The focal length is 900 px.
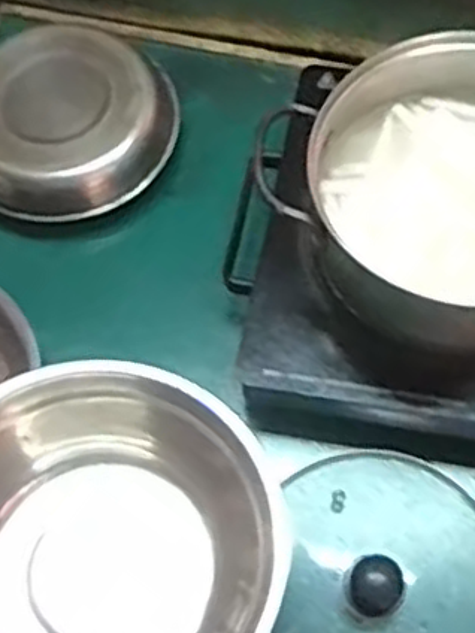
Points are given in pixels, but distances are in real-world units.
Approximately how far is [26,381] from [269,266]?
226 mm

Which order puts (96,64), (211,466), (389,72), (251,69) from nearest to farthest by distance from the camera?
(211,466)
(389,72)
(96,64)
(251,69)

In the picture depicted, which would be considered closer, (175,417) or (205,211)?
(175,417)

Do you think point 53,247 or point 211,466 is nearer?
point 211,466

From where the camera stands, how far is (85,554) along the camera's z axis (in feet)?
1.952

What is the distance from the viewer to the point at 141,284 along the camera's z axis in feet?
2.763

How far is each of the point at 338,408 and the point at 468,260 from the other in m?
0.148

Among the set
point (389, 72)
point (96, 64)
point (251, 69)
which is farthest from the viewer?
point (251, 69)

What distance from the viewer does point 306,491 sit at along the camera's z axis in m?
0.709

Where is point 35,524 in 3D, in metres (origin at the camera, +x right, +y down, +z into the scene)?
(-0.134, 0.138, 0.598)

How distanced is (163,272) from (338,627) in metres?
0.351

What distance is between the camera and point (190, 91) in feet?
2.869

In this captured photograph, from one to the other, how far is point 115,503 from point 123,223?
0.331 meters

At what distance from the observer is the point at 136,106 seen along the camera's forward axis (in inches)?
31.55

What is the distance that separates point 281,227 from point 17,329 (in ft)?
0.728

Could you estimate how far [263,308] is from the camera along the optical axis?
0.697 metres

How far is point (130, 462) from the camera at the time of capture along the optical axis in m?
0.618

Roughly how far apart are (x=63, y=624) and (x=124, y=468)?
0.108 metres

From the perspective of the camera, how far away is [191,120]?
85.8 centimetres

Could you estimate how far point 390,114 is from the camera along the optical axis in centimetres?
70.4

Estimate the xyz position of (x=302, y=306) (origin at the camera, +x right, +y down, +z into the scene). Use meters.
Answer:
(0.051, -0.007, 0.698)

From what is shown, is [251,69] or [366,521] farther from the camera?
[251,69]

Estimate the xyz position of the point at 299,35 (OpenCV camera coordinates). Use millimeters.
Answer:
(62, -281, 904)
